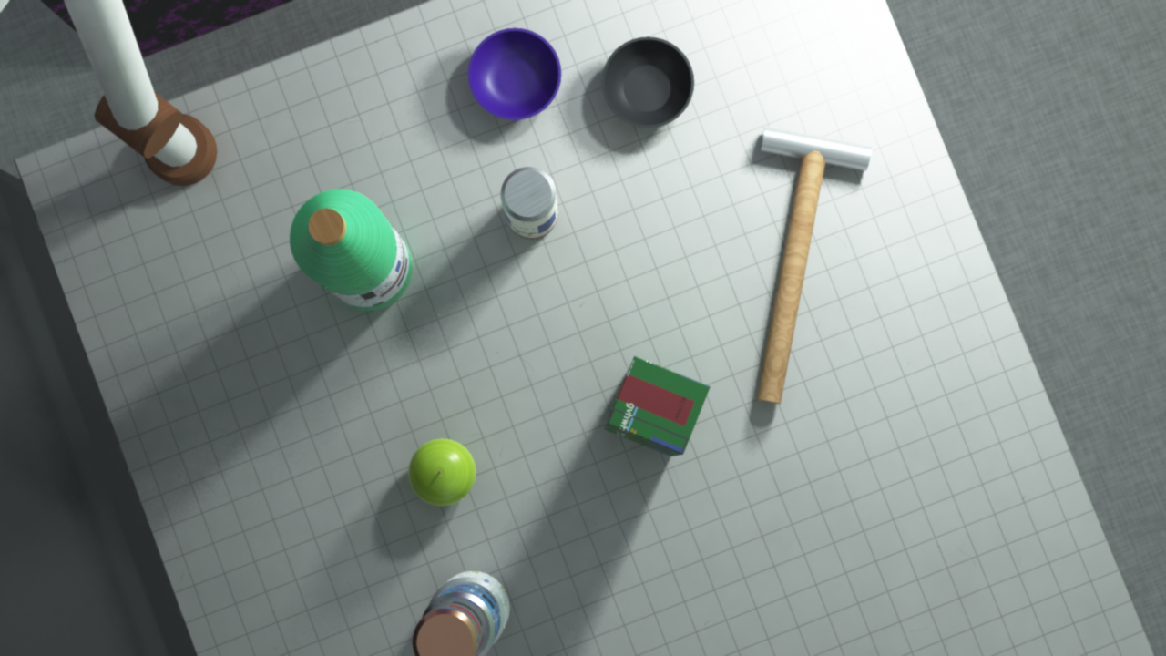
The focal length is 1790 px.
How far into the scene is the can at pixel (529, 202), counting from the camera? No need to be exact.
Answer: Roughly 1.7 m
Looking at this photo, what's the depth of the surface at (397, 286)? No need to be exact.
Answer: Roughly 1.8 m
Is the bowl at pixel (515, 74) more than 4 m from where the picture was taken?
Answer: No
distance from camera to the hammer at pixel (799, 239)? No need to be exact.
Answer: Roughly 1.8 m
